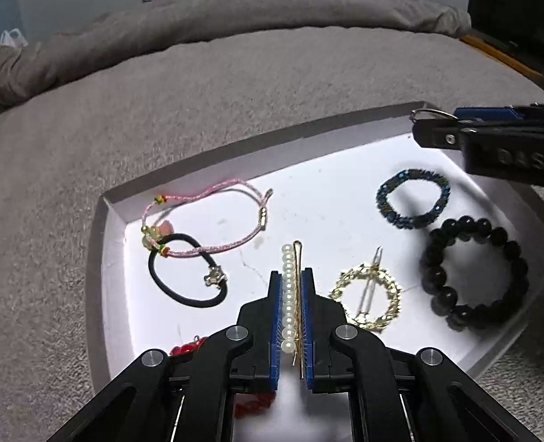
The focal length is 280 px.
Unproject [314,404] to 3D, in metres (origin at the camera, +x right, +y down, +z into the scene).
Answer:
(0.018, 0.088, 0.109)

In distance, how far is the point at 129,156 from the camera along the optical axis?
0.245 metres

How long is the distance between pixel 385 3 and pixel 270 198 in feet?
2.479

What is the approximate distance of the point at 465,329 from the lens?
120 millimetres

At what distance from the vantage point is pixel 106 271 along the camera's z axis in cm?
14.5

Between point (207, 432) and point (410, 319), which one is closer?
point (207, 432)

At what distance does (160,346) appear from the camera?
13.2 centimetres

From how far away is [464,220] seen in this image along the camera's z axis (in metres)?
0.156

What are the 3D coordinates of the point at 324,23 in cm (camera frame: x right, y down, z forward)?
(12.1, -48.5, 54.1)

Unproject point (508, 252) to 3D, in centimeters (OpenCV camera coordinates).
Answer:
(16.4, 2.4, 13.8)

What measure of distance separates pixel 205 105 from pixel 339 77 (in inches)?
7.31

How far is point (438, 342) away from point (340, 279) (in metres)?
0.068

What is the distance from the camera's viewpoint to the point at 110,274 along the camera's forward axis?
0.149 m

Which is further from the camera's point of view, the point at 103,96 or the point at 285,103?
the point at 103,96

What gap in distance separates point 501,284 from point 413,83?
0.316 metres

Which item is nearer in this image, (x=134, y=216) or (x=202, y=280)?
(x=202, y=280)

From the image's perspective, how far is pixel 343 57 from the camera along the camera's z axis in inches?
15.40

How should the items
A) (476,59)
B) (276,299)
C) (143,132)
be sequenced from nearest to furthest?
(276,299), (143,132), (476,59)

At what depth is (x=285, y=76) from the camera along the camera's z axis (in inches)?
13.40

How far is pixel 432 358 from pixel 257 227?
13.3 centimetres

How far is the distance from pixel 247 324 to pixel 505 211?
8.47 inches

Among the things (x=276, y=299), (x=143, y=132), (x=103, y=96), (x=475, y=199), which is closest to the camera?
(x=276, y=299)

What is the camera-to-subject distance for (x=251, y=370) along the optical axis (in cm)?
6.7
